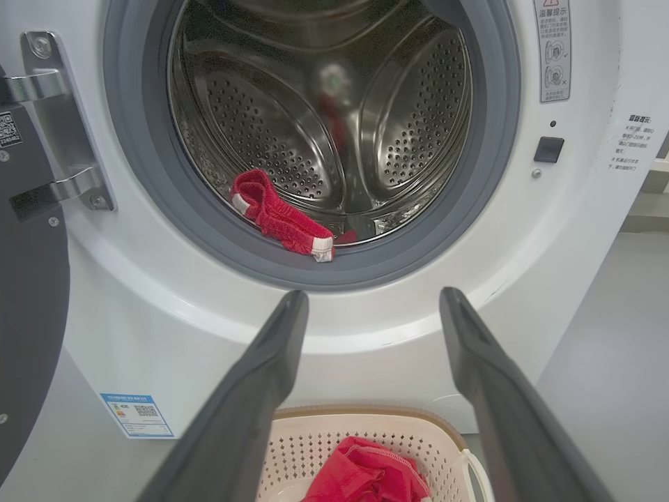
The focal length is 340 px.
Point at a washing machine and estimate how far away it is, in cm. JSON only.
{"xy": [231, 82], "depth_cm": 57.3}
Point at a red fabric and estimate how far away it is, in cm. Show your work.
Pixel: (284, 224)
Edge pixels: (237, 178), (312, 245)
Apparent span = √((312 − 237)² + (245 − 178)²) = 101 px
True span ≈ 12.1 cm
Depth = focal length × true span / apparent span = 340 × 12.1 / 101 = 40.7 cm
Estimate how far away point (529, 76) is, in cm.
26.6
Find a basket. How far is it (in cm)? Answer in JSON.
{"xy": [309, 429], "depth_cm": 44.1}
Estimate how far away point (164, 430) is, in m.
0.478
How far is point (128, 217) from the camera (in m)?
0.311
